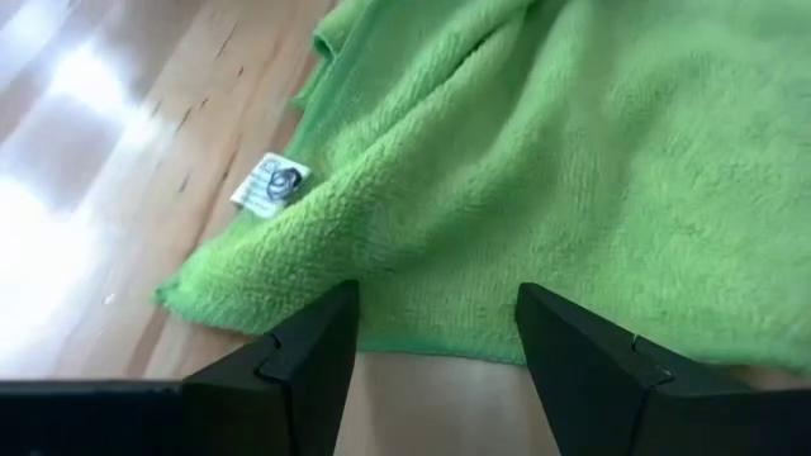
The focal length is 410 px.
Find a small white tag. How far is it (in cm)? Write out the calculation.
Position in the image: (276, 176)
Endpoints: (251, 211), (289, 160)
Apparent size = √((289 − 251)² + (211 − 160)²) = 64 px
Physical size ≈ 1.8 cm
Distance from the camera = focal length × physical size ÷ apparent size = 410 × 1.8 ÷ 64 = 11.5 cm
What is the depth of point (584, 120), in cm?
12.8
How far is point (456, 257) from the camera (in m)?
0.118
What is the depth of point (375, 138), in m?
0.122
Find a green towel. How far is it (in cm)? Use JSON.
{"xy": [553, 143], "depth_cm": 12.4}
